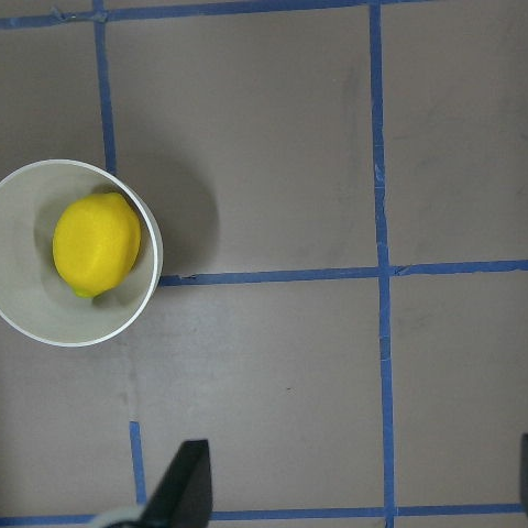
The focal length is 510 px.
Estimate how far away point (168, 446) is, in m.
0.51
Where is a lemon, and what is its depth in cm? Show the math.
Location: (98, 233)
Endpoints: (55, 264), (139, 222)
Span in pixels = √((139 - 55)² + (264 - 222)²) = 94 px
Real span ≈ 7.6 cm
Depth = focal length × real span / span in pixels = 510 × 7.6 / 94 = 41.2 cm
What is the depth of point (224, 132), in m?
0.46
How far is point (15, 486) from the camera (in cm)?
51.6
